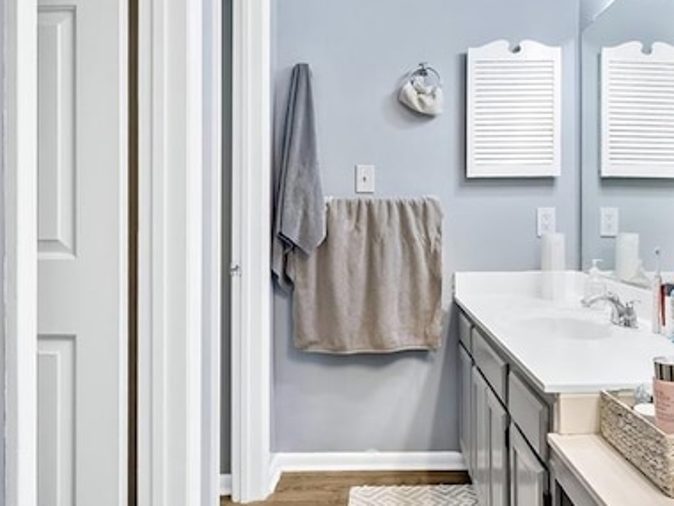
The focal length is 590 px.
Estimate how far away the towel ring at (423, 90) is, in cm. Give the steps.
Edge pixels: (423, 62), (423, 116)
Actual size ≈ 23.9 cm
Size in pixels = 116 - 62 = 54 px
Depth = focal length · actual size / size in pixels = 590 · 23.9 / 54 = 261.1 cm
